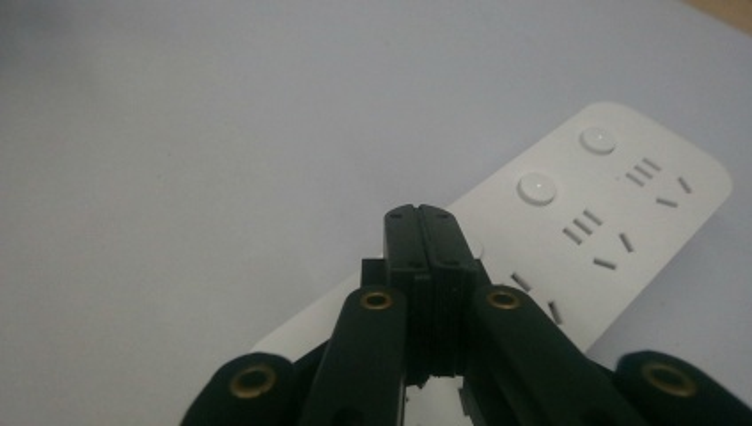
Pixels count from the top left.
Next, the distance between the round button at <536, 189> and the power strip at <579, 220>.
0.019 meters
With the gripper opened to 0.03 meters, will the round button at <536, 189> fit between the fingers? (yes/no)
yes
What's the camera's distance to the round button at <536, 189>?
0.151 meters
